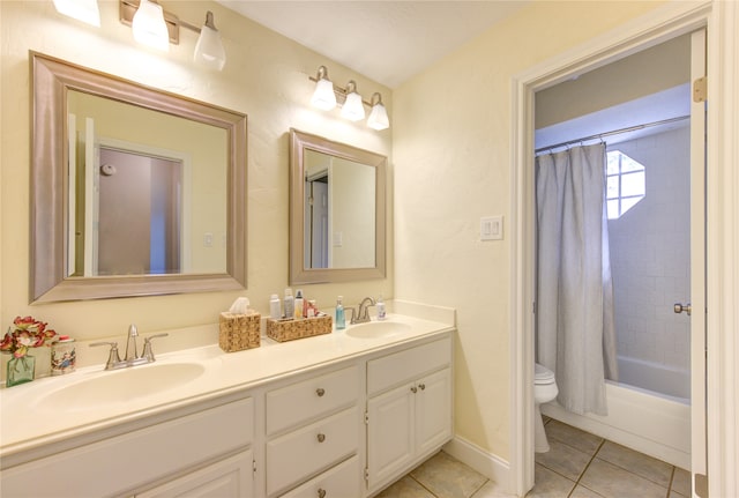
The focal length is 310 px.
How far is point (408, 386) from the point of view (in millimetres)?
1519

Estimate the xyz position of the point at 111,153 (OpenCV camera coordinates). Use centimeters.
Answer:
(-102, -38, 123)

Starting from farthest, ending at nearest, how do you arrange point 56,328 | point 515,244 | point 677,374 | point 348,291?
1. point 677,374
2. point 348,291
3. point 515,244
4. point 56,328

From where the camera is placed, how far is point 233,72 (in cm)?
150

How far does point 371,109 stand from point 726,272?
1.80 meters

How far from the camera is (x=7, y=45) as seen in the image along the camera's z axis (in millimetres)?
1045

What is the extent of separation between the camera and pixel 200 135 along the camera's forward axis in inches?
55.8

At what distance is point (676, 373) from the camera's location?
237 cm

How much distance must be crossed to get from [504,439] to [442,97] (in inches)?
74.9

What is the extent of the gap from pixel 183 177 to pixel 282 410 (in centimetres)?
107

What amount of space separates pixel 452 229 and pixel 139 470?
163 cm

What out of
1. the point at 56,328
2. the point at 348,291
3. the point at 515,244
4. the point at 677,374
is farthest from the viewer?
the point at 677,374

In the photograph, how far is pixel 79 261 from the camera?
1.15 m

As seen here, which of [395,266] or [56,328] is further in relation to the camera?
[395,266]

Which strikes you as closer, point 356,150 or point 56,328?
point 56,328

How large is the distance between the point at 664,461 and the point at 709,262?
142 cm

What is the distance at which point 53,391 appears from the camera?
3.16ft

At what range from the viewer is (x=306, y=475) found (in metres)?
1.16

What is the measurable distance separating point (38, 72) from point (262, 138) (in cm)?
78

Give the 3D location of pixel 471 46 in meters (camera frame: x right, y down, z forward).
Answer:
(0.56, -1.10, 1.71)

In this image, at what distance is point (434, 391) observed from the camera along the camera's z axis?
165cm

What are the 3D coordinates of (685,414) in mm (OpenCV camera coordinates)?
(1728, 903, 1707)

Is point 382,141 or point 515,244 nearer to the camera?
point 515,244
